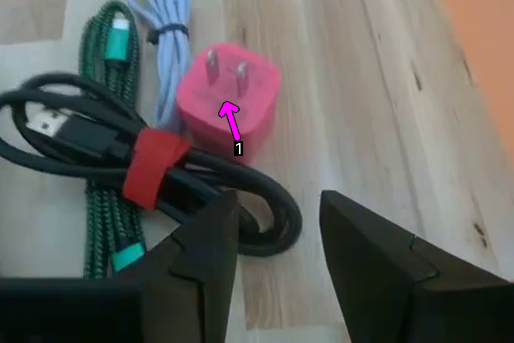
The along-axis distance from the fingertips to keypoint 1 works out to 0.039 metres.
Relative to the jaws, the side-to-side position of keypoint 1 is 0.018 metres to the left.
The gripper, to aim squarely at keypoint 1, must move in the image up.
